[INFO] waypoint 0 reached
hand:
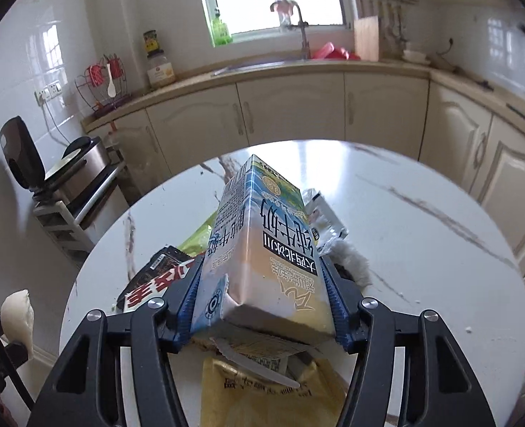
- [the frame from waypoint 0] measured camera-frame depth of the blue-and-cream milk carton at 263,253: 3.4 inches
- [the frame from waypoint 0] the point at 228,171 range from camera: 13.3 inches
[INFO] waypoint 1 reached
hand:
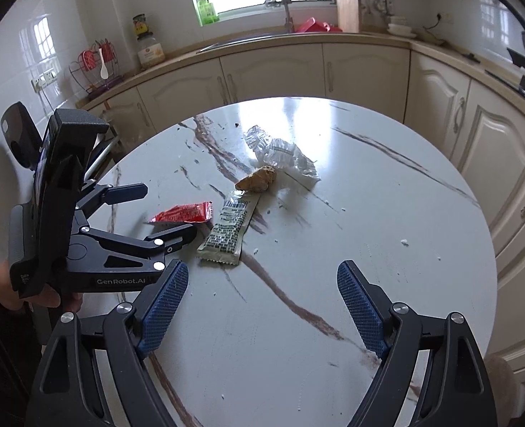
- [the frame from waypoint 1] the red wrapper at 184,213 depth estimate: 8.0 inches
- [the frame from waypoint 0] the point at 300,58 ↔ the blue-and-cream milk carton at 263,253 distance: 52.9 inches
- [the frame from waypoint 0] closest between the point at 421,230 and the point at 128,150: The point at 421,230
